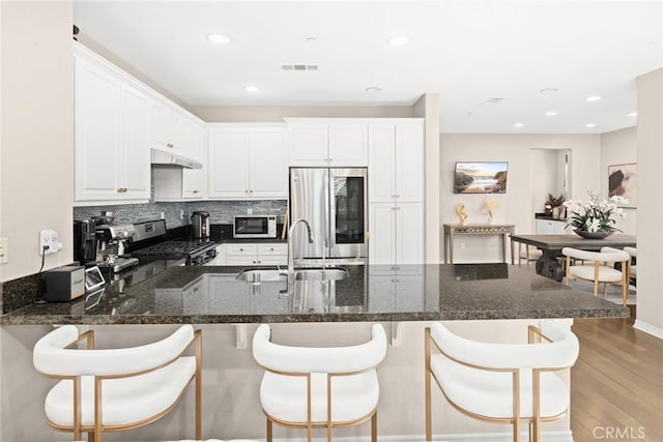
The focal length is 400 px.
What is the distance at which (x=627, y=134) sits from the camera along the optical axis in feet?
23.4

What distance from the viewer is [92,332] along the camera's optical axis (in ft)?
5.99

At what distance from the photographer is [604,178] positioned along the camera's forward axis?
7695 mm

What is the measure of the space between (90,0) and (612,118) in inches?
273

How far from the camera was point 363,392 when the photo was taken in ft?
4.97

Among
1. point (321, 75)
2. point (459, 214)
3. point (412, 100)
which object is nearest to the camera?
point (321, 75)

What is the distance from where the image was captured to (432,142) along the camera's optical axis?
4.61 meters

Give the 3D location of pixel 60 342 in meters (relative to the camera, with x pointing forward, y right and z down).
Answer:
(1.57, -1.07, 0.48)

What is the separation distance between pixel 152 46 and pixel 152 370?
2.71 m

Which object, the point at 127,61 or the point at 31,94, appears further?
the point at 127,61

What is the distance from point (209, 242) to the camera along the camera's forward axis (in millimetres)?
4445

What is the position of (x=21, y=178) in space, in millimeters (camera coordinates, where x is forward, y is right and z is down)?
(1715, -1334, -183)

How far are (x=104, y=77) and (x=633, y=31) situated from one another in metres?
3.69

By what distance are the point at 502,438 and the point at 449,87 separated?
3.48 m

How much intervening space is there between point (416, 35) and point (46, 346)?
290 cm

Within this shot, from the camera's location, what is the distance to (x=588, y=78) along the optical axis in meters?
4.08

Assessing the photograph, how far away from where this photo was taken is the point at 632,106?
5328 millimetres

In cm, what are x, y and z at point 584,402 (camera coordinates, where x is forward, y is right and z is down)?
(262, 166, 119)

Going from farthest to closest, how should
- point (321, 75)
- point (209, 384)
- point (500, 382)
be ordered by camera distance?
point (321, 75), point (209, 384), point (500, 382)

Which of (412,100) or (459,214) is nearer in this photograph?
(412,100)

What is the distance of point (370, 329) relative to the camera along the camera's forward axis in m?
2.05

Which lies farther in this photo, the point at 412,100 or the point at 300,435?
the point at 412,100

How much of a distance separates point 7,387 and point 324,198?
3323mm
